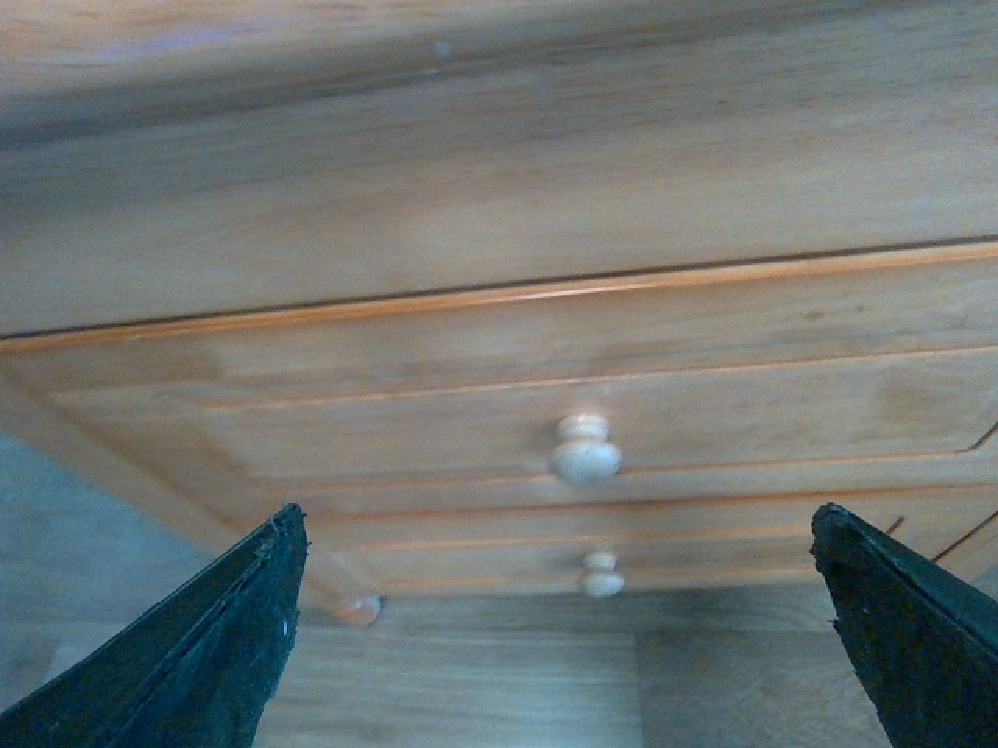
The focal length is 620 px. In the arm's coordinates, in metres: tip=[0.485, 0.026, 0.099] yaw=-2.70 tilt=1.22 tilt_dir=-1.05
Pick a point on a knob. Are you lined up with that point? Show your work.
Knob: pixel (585, 452)
Where the gripper would land if lowered straight down: below the picture
Error right in the picture ≈ 0.003 m
Error up in the picture ≈ 0.065 m
Picture right, in the arm's axes = (cos(yaw), sin(yaw)) = (cos(-2.70), sin(-2.70)) = (-0.904, -0.427)
Picture up, in the arm's axes = (-sin(yaw), cos(yaw)) = (0.427, -0.904)
Move = error right × picture right + error up × picture up = 0.003 × (-0.904, -0.427) + 0.065 × (0.427, -0.904) = (0.025, -0.060) m
Target = tip + move = (0.485, 0.026) + (0.025, -0.060) = (0.510, -0.034) m
Distance to move = √(0.025² + (-0.060)²) = 0.065 m
Lined up (within 0.02 m)? 0.065 ≥ 0.02, so no
